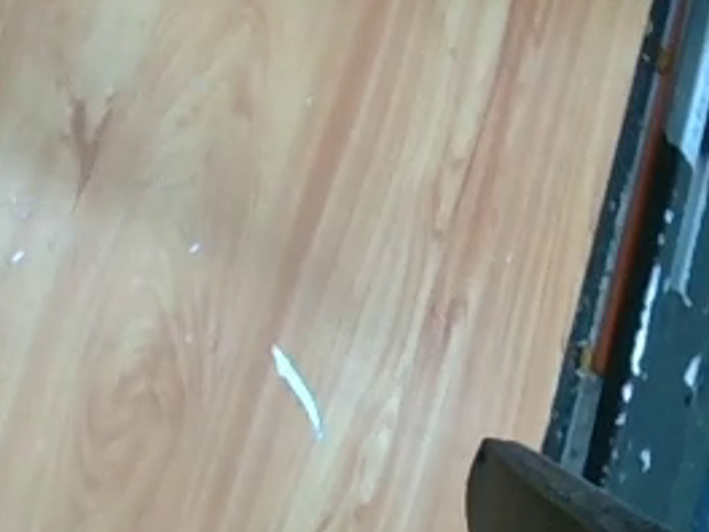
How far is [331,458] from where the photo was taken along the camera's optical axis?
0.354 meters

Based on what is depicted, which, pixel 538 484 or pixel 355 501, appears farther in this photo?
pixel 355 501

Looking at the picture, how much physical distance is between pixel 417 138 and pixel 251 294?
0.083 metres

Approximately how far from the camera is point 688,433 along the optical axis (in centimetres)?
47.8

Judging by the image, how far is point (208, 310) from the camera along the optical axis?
0.325 m

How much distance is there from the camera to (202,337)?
322 millimetres

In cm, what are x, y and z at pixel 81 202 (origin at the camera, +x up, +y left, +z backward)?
(1.7, 7.1, -29.8)

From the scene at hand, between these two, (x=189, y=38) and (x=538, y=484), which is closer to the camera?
(x=538, y=484)

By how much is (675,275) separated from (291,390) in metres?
0.195

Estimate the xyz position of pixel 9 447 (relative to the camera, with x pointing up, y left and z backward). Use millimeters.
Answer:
(-46, 87, -281)

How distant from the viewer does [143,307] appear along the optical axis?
30.9cm

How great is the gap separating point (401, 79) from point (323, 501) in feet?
0.439

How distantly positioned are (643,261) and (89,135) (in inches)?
9.78

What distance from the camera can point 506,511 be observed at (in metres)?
0.137

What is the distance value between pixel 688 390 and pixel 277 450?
0.204 metres

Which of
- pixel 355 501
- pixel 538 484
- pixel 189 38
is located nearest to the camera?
pixel 538 484

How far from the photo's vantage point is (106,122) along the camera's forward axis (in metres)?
0.303

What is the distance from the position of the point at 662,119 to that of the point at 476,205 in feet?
0.371

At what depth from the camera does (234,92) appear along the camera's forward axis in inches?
13.09

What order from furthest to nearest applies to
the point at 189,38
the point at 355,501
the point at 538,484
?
the point at 355,501
the point at 189,38
the point at 538,484

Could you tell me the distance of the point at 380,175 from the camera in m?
0.371

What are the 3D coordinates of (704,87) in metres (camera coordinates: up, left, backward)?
(0.070, -0.134, -0.493)
